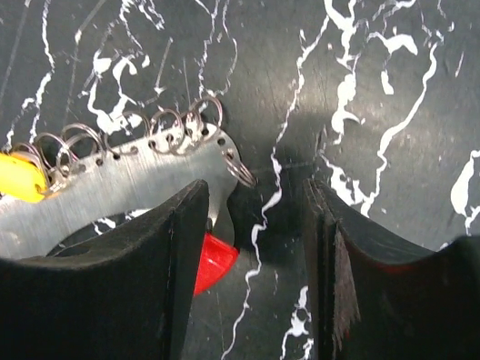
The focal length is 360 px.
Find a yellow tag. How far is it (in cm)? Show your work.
Position in the image: (11, 175)
Edges: (5, 194), (18, 157)
Size in pixels = sqrt((18 - 5)**2 + (194 - 157)**2) = 39 px
Real size ~ 2.1 cm
Distance = focal length * real size / size in pixels = 360 * 2.1 / 39 = 19.4 cm
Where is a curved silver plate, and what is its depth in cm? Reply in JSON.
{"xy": [19, 228], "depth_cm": 19.3}
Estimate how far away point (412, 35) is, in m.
0.17
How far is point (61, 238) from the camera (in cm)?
19.2
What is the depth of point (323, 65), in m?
0.18
